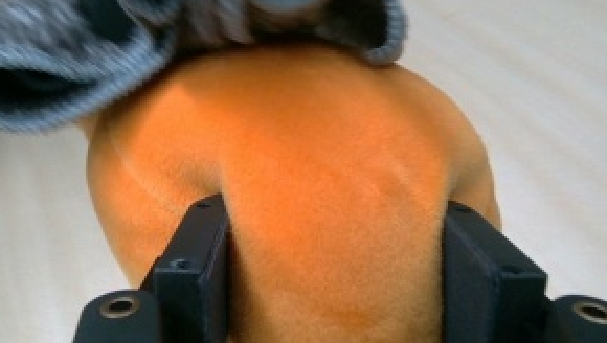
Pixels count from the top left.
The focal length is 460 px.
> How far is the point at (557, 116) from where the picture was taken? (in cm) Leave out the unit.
25.5
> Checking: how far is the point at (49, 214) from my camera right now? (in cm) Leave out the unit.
23.8
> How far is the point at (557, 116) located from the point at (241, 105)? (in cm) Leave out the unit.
21.8
